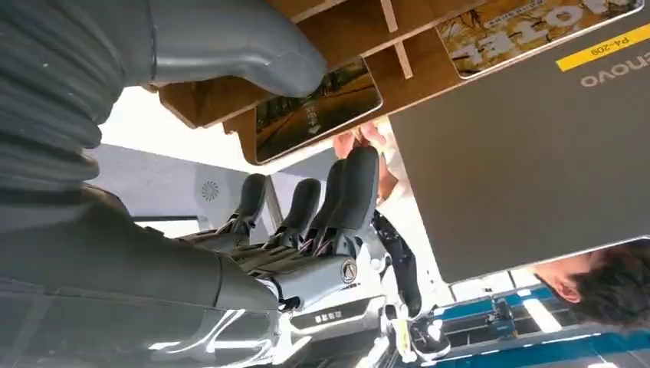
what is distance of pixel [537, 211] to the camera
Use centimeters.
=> Looks like 24.4 cm.
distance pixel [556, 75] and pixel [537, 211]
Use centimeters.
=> Best guess: 12.2 cm.
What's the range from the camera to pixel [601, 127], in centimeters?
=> About 24.6 cm from the camera.
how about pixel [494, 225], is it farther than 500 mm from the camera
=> no
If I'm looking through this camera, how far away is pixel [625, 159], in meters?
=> Maybe 0.232 m.
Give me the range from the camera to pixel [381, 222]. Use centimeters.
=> 204.6 cm or so.
